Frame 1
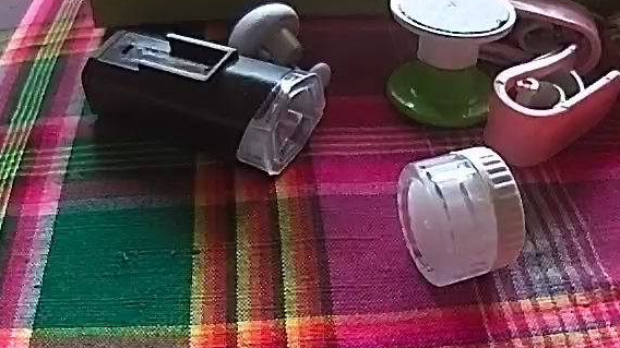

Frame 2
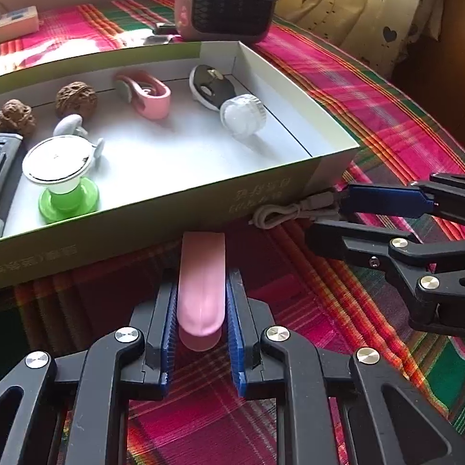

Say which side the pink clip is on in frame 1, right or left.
right

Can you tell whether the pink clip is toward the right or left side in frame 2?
left

